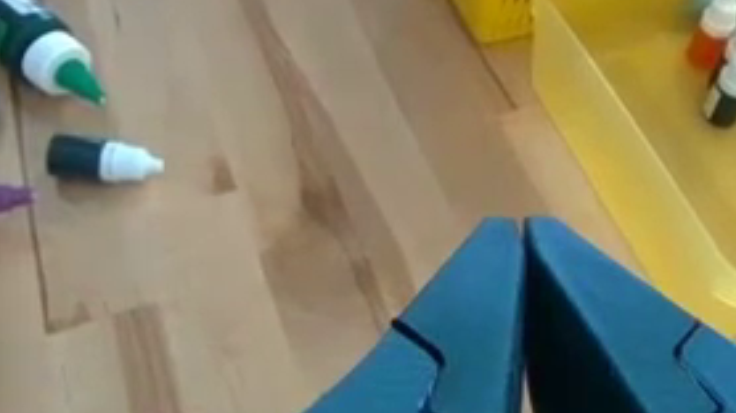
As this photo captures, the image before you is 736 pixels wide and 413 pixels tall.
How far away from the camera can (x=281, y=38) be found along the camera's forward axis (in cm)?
45.1

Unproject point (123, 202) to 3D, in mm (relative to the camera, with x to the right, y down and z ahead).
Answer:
(-106, -3, 393)

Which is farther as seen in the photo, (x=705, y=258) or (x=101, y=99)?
(x=101, y=99)

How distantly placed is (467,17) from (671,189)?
0.16m

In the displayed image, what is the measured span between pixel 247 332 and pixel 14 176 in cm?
13.2

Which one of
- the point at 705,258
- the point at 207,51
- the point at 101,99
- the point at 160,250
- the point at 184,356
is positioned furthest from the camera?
the point at 207,51

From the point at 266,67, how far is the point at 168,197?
3.44 inches

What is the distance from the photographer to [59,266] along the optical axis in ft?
1.23

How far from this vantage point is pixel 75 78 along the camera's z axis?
40.4cm

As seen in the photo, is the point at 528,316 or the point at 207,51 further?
the point at 207,51

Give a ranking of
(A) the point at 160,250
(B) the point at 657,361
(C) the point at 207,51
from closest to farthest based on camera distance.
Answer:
(B) the point at 657,361
(A) the point at 160,250
(C) the point at 207,51

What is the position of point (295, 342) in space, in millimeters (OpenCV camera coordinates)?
(-28, 54, 358)

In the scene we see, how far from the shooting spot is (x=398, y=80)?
43.7 cm

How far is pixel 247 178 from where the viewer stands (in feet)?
1.32

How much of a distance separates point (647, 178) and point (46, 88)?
0.901ft

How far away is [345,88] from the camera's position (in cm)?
43.2

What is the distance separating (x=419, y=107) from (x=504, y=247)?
33.7cm

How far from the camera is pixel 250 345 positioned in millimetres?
357

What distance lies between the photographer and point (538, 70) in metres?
0.42

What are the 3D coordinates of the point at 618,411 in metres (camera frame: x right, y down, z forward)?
(0.021, 0.017, 0.070)

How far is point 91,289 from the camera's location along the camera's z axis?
14.53 inches

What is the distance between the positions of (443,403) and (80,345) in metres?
0.32
